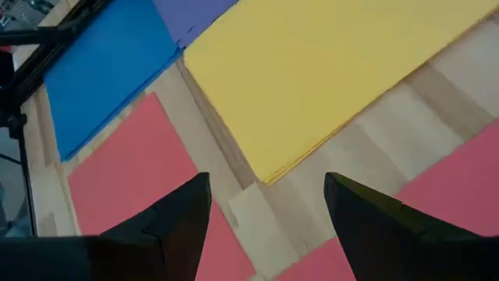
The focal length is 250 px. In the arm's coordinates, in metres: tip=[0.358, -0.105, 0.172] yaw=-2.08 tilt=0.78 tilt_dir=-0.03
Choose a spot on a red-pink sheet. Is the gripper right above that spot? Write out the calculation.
Red-pink sheet: at (139, 166)
Going straight down, the gripper lands at: (328, 208)
Gap right in the picture ~ -0.270 m
Gap up in the picture ~ 0.067 m
Picture right, in the arm's axes = (cos(yaw), sin(yaw)) = (cos(-2.08), sin(-2.08)) = (-0.487, -0.873)
Picture up, in the arm's axes = (-sin(yaw), cos(yaw)) = (0.873, -0.487)
Move = gap right * picture right + gap up * picture up = -0.270 * (-0.487, -0.873) + 0.067 * (0.873, -0.487) = (0.190, 0.203) m
Goal = tip + move = (0.358, -0.105) + (0.190, 0.203) = (0.548, 0.098) m
Length of the move = sqrt(0.190**2 + 0.203**2) = 0.278 m
Lined up (within 0.02 m)? 0.278 >= 0.02, so no
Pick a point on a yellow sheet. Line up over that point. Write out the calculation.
Yellow sheet: at (293, 61)
Going straight down, the gripper lands at: (328, 208)
Gap right in the picture ~ -0.023 m
Gap up in the picture ~ 0.174 m
Picture right, in the arm's axes = (cos(yaw), sin(yaw)) = (cos(-2.08), sin(-2.08)) = (-0.487, -0.873)
Picture up, in the arm's axes = (-sin(yaw), cos(yaw)) = (0.873, -0.487)
Move = gap right * picture right + gap up * picture up = -0.023 * (-0.487, -0.873) + 0.174 * (0.873, -0.487) = (0.163, -0.065) m
Goal = tip + move = (0.358, -0.105) + (0.163, -0.065) = (0.521, -0.170) m
Length of the move = sqrt(0.163**2 + (-0.065)**2) = 0.175 m
Lined up to begin with (within 0.02 m)? 0.175 >= 0.02, so no
